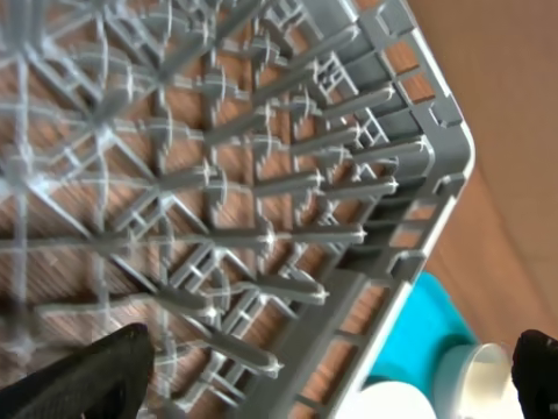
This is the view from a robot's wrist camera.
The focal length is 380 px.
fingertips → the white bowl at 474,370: 17 in
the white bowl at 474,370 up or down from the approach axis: down
